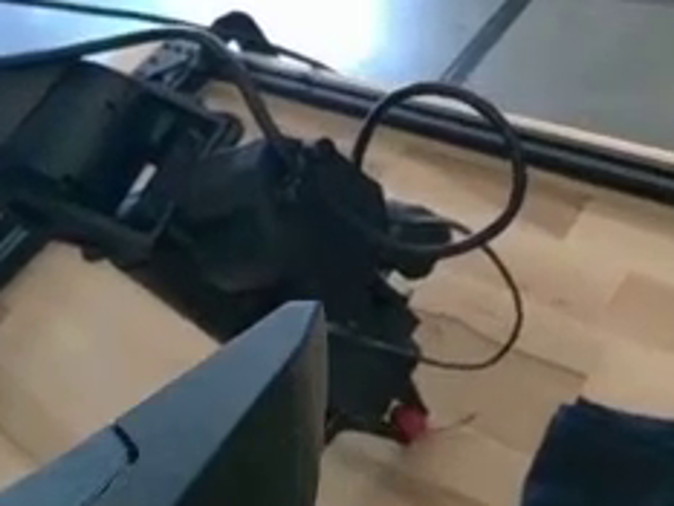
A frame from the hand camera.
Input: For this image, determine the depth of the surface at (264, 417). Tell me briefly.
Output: Somewhere near 8.0 cm.
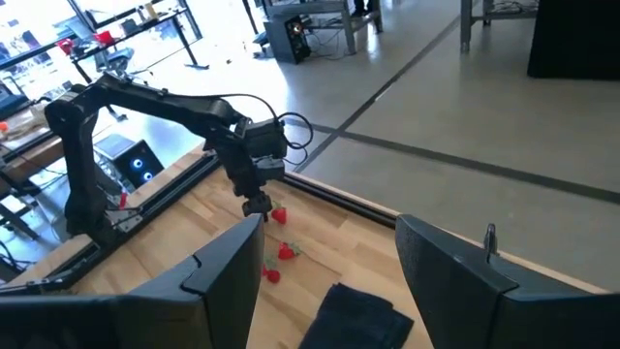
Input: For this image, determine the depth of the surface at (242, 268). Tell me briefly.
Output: Somewhere near 7.6 cm.
